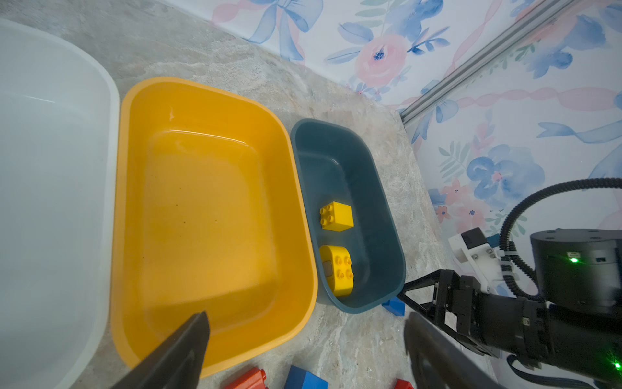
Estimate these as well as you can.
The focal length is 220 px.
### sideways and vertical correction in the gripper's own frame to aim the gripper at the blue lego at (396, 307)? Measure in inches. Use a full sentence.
The in-plane displacement from the gripper axis to the blue lego at (396, 307) amounts to 5.9 in to the right and 8.6 in down.

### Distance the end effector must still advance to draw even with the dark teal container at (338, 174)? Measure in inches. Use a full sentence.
The fingertips would draw even with the dark teal container at (338, 174) after a forward move of 12.4 in.

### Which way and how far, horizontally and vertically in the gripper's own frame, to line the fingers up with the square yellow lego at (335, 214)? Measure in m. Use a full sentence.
The sideways and vertical offset from the gripper's axis to the square yellow lego at (335, 214) is 0.046 m to the right and 0.073 m down.

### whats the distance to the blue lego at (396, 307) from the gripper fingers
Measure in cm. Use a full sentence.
From the fingertips, the distance to the blue lego at (396, 307) comes to 31.9 cm.

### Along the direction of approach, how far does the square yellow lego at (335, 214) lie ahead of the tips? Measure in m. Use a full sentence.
The approach depth from the fingertips to the square yellow lego at (335, 214) is about 0.214 m.

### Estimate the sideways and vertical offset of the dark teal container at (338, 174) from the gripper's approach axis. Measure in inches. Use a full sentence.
To center the dark teal container at (338, 174) on the tool axis, the gripper moves 2.5 in to the right and 2.1 in down.

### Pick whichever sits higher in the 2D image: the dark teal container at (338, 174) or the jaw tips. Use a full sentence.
In the 2D image, the dark teal container at (338, 174) appears higher than the jaw tips.

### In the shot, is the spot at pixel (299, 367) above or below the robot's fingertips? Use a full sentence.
In the shot, the spot at pixel (299, 367) is below the robot's fingertips.

